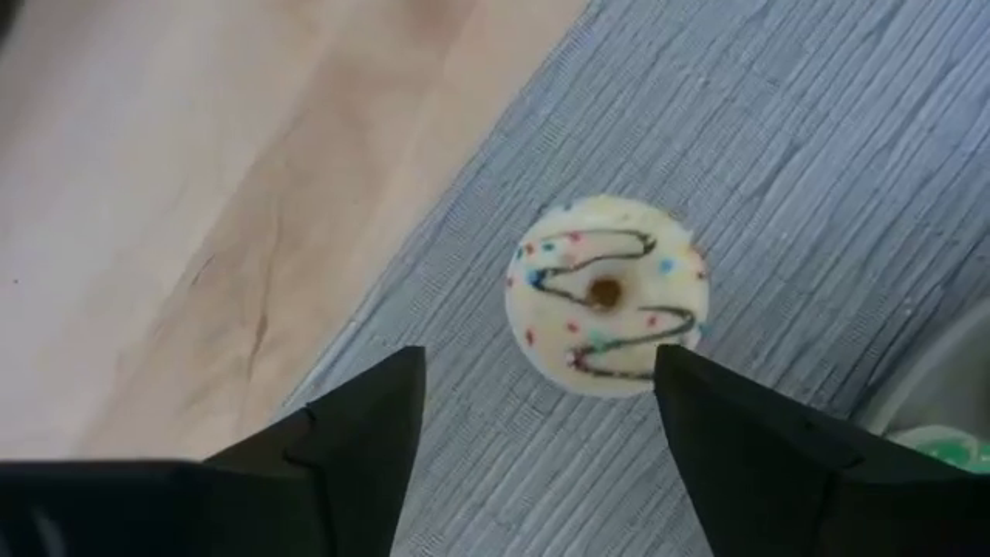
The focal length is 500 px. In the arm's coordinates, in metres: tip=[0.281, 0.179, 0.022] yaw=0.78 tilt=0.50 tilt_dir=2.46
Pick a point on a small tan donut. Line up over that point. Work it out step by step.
Small tan donut: pixel (608, 291)
Where the gripper would land: (543, 369)
Gap right in the picture ≈ 0.016 m
Gap up in the picture ≈ 0.019 m
Picture right, in the arm's axes = (cos(yaw), sin(yaw)) = (cos(0.78), sin(0.78)) = (0.711, 0.703)
Picture up, in the arm's axes = (-sin(yaw), cos(yaw)) = (-0.703, 0.711)
Move = gap right × picture right + gap up × picture up = 0.016 × (0.711, 0.703) + 0.019 × (-0.703, 0.711) = (-0.002, 0.025) m
New position = tip + move = (0.281, 0.179) + (-0.002, 0.025) = (0.279, 0.204) m
Distance to move = √((-0.002)² + 0.025²) = 0.025 m
Lined up to begin with (within 0.02 m)? 0.025 ≥ 0.02, so no
